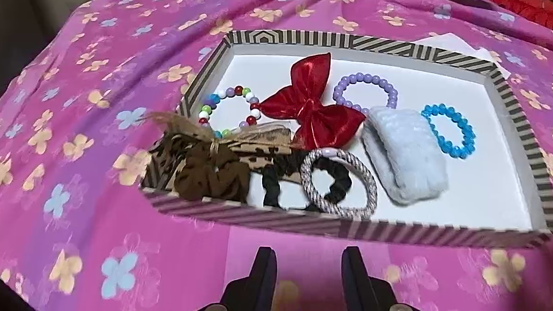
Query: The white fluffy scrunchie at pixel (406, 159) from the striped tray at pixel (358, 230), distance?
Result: 0.064 m
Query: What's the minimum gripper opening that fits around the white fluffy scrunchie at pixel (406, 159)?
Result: 0.057 m
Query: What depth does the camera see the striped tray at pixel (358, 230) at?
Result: 0.192 m
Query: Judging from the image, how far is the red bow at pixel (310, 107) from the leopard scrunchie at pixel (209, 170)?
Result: 0.117 m
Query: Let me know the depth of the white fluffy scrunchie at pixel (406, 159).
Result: 0.208 m
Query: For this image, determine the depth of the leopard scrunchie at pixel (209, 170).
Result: 0.178 m
